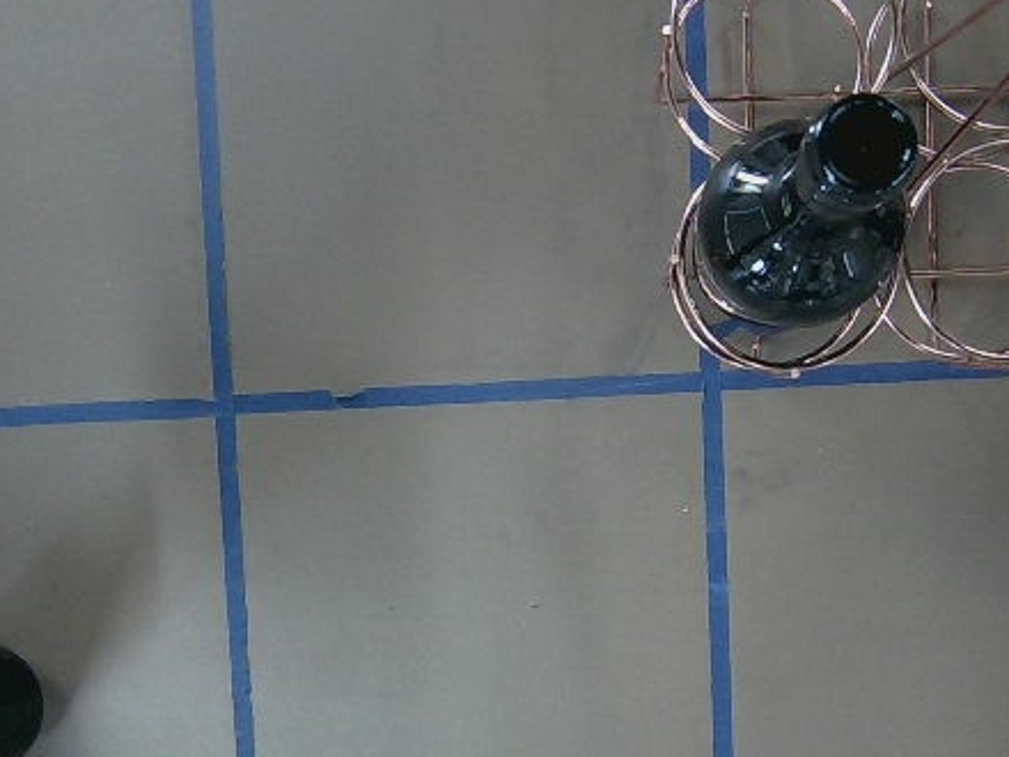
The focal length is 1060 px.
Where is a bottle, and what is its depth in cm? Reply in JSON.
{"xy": [778, 225], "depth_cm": 33.7}
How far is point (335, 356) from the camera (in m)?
0.529
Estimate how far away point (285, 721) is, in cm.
54.1
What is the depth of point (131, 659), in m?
0.541
